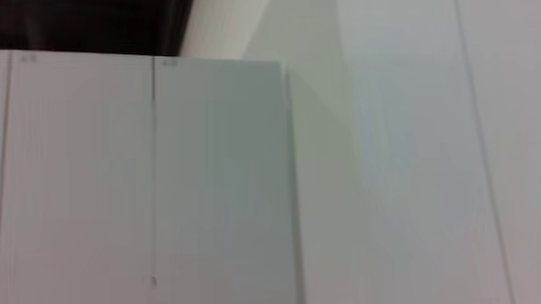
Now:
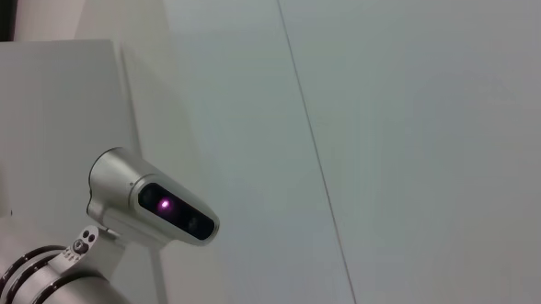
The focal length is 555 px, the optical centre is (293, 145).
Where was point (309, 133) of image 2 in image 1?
[484, 160]
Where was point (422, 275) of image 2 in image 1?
out of view
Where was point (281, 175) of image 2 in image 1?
[448, 196]
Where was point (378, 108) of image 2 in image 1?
out of view
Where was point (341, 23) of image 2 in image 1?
[533, 60]
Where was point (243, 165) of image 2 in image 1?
[407, 184]
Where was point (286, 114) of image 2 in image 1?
[461, 140]
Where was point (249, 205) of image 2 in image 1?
[410, 221]
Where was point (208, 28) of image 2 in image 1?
[387, 56]
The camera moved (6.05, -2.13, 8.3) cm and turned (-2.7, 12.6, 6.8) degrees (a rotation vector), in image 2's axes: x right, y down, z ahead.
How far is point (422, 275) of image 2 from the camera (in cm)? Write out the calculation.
Same point in image 1: out of view, so can't triangulate
Depth ≈ 52.7 cm
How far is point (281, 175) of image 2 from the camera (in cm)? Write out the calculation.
Same point in image 1: (448, 196)
Lens distortion: small
With the camera's turn undone = (448, 196) rotated by (2.7, -12.6, -6.8) degrees = (325, 157)
Shift in x = 325 - 281 = 44 px
Pixels from centre = 325 - 293 = 32 px
Depth = (focal length * move right - pixels from centre * move ahead) / shift = (555 * 6.05 - 32 * 8.3) / 44 = (3357.75 - 265.6) / 44 = 3092.15 / 44 = 70.3 cm
